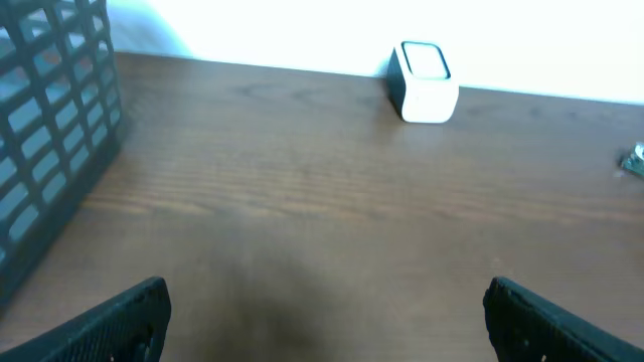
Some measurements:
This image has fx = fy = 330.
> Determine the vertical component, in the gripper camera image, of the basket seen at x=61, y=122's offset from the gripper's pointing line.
According to the wrist camera, the basket sits relative to the claw's center line at 0.3 cm up.
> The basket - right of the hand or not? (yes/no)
no
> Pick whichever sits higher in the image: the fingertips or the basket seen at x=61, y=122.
The basket seen at x=61, y=122 is higher in the image.
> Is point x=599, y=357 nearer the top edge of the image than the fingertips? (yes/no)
No.
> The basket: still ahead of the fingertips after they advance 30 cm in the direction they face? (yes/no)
no
